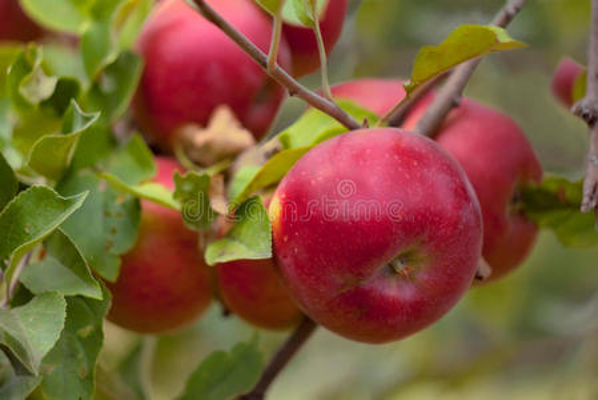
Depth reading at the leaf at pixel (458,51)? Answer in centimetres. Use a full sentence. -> The depth at the leaf at pixel (458,51) is 48.5 centimeters.
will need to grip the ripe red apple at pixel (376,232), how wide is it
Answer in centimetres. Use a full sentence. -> The span of the ripe red apple at pixel (376,232) from edge to edge is 7.3 centimeters.
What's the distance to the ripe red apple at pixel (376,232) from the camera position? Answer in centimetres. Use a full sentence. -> In camera coordinates, the ripe red apple at pixel (376,232) has a depth of 46.3 centimeters.
